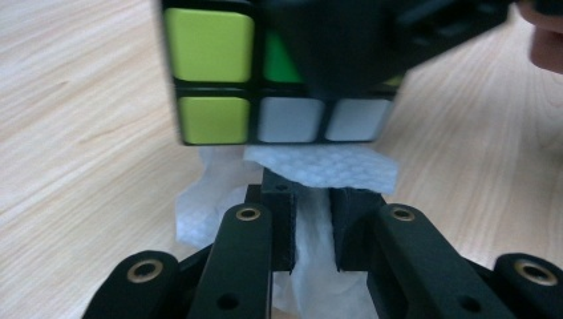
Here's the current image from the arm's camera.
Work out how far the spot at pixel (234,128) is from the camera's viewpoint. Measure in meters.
roughly 0.072 meters
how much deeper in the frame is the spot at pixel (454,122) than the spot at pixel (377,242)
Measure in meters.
roughly 0.116 meters
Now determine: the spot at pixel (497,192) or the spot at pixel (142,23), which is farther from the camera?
the spot at pixel (142,23)
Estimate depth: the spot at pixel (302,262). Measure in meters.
roughly 0.086 meters
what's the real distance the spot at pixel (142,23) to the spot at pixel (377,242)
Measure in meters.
roughly 0.264 meters
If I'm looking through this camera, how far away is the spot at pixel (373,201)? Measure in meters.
roughly 0.076 meters
